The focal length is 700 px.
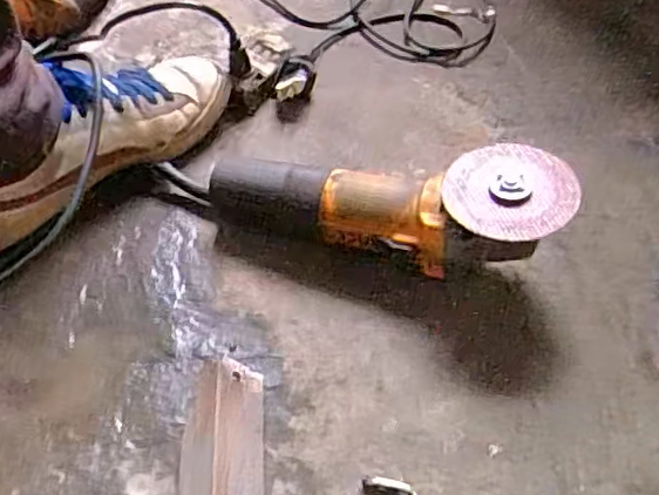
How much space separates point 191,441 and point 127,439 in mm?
67

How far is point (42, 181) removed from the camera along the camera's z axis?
564 mm

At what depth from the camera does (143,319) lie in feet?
1.82

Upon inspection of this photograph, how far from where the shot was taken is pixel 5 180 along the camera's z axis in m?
0.55

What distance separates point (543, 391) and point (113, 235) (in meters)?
0.38

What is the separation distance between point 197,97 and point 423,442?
14.75 inches

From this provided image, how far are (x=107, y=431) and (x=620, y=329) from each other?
0.38 meters

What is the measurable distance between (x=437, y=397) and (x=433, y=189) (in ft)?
0.50

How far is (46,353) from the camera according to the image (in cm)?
53.9

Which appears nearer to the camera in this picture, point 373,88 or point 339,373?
point 339,373

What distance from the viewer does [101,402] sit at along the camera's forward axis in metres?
0.51

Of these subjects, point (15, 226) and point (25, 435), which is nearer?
point (25, 435)

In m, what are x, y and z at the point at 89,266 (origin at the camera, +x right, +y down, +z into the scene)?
(-0.204, 0.016, 0.593)

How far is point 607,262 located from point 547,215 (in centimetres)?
12.5

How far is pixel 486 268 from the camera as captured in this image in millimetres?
561

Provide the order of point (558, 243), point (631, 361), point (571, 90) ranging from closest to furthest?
point (631, 361) < point (558, 243) < point (571, 90)

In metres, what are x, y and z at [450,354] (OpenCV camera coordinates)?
(0.090, 0.080, 0.518)

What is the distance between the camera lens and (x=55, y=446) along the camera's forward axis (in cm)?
48.6

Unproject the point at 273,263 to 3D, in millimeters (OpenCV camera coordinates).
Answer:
(-46, 13, 577)

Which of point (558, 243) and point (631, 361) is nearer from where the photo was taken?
point (631, 361)

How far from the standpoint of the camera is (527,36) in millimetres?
766

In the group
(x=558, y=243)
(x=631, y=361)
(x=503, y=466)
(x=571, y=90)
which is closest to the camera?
(x=503, y=466)

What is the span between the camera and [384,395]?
499 mm
